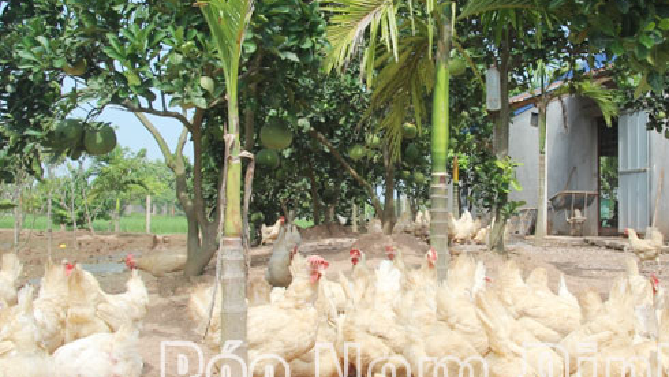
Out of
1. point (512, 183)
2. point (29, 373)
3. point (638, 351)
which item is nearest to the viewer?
point (638, 351)

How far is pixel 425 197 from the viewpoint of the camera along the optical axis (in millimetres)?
15115

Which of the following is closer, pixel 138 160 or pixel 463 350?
pixel 463 350

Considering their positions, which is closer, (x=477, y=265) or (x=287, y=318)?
(x=287, y=318)

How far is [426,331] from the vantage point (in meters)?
4.04

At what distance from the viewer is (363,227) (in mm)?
18840

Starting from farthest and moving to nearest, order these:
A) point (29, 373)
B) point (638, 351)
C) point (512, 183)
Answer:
point (512, 183), point (29, 373), point (638, 351)

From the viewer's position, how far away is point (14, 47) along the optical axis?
650cm

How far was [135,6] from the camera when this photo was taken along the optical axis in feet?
20.1

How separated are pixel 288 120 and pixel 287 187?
963cm

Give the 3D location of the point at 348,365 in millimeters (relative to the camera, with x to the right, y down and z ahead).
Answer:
(104, 1118, 4686)

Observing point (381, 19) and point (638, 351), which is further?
point (381, 19)

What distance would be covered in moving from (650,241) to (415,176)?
12.9ft

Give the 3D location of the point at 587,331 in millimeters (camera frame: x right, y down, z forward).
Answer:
(1344, 760, 3750)

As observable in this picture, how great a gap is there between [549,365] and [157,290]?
5.71 m

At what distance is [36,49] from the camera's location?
6.10 meters

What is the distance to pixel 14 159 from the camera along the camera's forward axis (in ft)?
23.2

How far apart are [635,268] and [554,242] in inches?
453

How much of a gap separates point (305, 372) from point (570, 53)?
5086 millimetres

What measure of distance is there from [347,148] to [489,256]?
343cm

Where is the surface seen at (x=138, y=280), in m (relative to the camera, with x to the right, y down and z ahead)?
(-1.42, 0.68, 5.66)

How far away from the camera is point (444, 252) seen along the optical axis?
5.09 metres

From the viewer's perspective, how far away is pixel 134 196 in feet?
106
